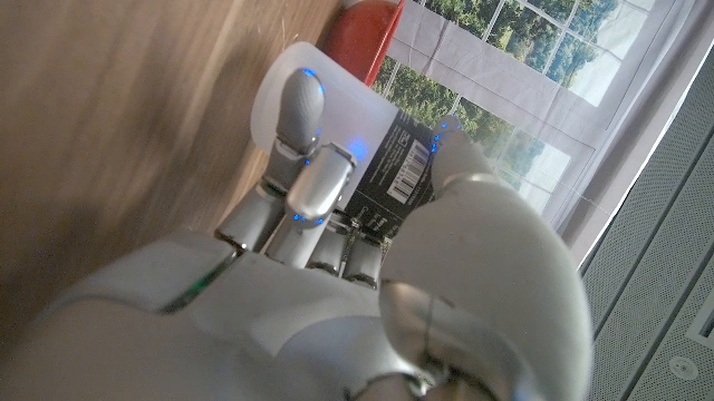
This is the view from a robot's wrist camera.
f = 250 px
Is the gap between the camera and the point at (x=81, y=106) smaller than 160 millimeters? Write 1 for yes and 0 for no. 1
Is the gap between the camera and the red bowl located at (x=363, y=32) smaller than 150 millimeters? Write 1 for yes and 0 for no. 0
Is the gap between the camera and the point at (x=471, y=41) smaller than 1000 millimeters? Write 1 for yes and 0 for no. 1
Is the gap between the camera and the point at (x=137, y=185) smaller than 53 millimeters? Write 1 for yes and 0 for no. 0
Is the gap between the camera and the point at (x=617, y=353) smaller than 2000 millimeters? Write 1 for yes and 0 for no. 1
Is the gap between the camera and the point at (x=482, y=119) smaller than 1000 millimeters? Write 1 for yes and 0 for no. 1
